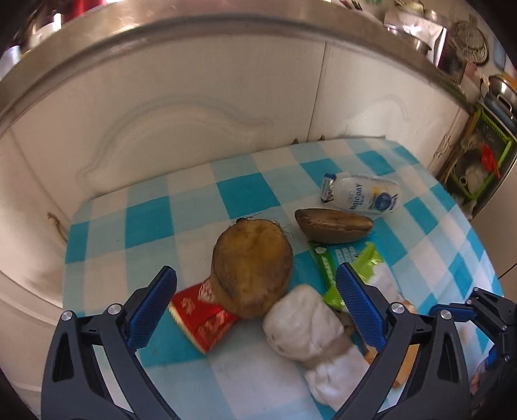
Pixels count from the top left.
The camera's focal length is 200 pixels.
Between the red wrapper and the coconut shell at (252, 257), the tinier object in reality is the red wrapper.
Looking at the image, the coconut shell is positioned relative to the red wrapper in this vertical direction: up.
